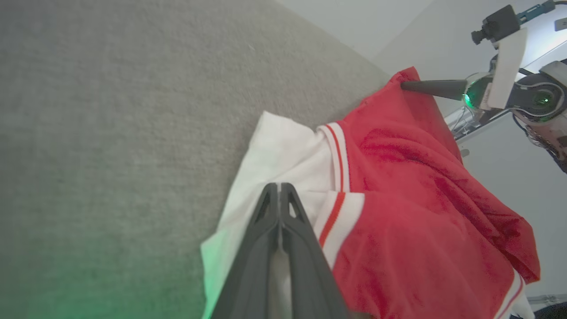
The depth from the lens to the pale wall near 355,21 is 49.9 centimetres.
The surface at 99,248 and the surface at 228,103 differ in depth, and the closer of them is the surface at 99,248.
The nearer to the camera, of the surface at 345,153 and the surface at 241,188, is the surface at 241,188.
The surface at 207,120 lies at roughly 12.4 centimetres from the camera.
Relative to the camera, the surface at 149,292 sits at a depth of 8.0 centimetres.
